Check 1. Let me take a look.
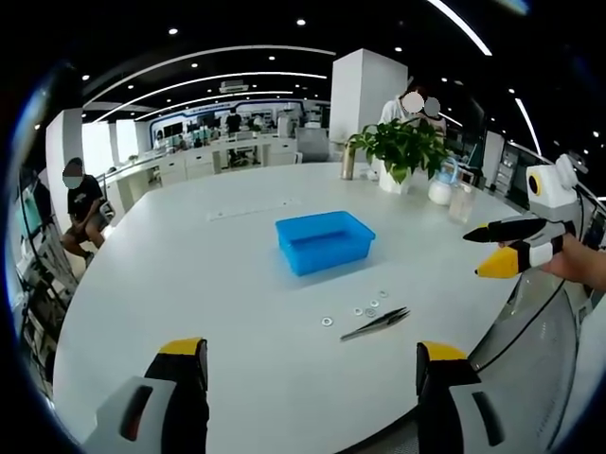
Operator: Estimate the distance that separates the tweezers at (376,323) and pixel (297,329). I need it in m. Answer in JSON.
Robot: {"answer_m": 0.115}
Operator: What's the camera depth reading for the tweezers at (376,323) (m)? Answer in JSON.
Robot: {"answer_m": 0.267}
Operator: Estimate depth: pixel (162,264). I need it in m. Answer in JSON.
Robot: {"answer_m": 0.349}
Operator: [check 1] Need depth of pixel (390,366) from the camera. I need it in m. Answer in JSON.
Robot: {"answer_m": 0.210}
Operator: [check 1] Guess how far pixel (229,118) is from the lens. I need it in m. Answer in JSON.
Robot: {"answer_m": 4.022}
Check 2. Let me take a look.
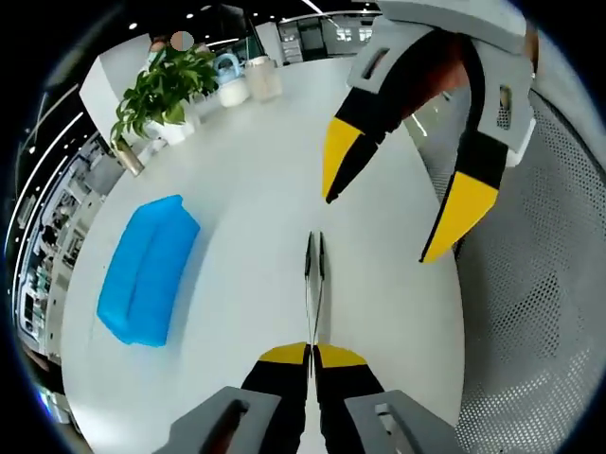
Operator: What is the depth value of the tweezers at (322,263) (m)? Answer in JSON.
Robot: {"answer_m": 0.162}
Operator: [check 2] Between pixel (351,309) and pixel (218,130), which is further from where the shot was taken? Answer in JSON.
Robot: {"answer": "pixel (218,130)"}
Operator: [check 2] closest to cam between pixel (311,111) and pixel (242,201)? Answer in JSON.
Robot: {"answer": "pixel (242,201)"}
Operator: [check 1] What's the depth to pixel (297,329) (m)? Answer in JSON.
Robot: {"answer_m": 0.259}
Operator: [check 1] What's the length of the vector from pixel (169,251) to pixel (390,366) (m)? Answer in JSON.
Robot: {"answer_m": 0.502}
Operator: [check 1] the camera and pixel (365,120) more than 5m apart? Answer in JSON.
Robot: {"answer": false}
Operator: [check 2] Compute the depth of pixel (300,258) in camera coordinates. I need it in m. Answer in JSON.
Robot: {"answer_m": 0.172}
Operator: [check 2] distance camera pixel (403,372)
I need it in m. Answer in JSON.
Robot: {"answer_m": 0.109}
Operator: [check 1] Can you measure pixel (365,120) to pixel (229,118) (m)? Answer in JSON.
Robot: {"answer_m": 3.544}
